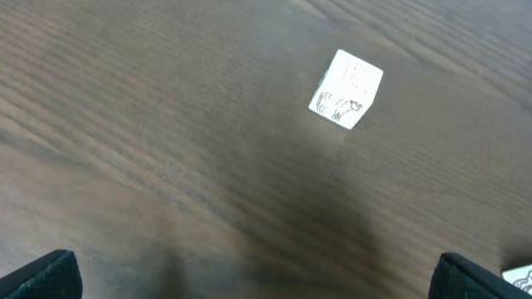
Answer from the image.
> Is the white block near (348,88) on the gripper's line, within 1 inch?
No
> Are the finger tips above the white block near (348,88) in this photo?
No
